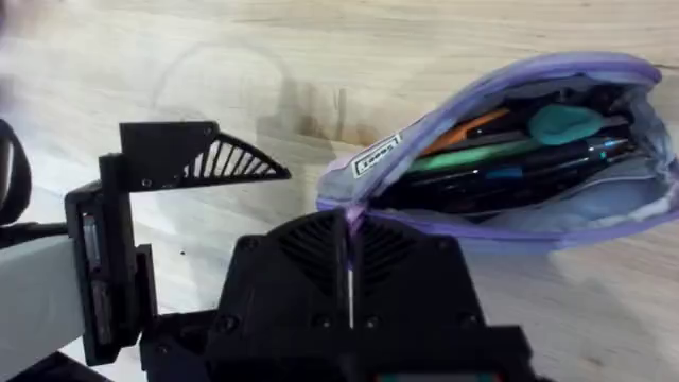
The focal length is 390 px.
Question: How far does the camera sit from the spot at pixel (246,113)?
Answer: 37.8cm

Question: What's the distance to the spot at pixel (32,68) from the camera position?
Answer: 49.3cm

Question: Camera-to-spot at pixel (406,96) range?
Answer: 31.7cm

